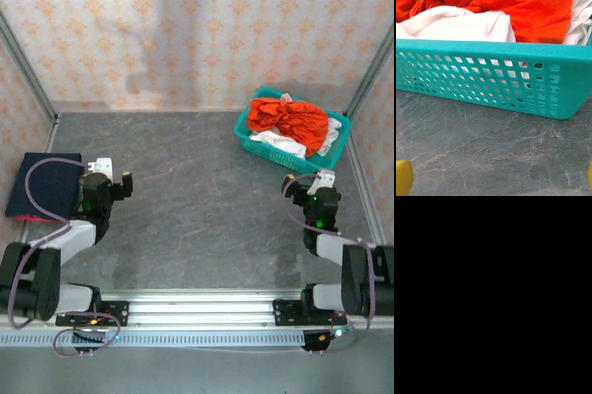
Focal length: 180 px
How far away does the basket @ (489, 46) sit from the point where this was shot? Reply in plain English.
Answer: The z-distance from the camera to the basket @ (489, 46) is 0.109 m.
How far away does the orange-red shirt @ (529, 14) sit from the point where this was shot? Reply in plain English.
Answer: The z-distance from the camera to the orange-red shirt @ (529, 14) is 0.255 m.
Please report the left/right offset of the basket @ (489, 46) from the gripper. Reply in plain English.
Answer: Measured left/right from the fingertips, the basket @ (489, 46) sits 0.007 m to the left.
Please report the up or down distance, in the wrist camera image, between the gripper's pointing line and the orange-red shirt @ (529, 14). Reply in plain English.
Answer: In tool coordinates, the vertical delta from the gripper's pointing axis to the orange-red shirt @ (529, 14) is 0.076 m up.
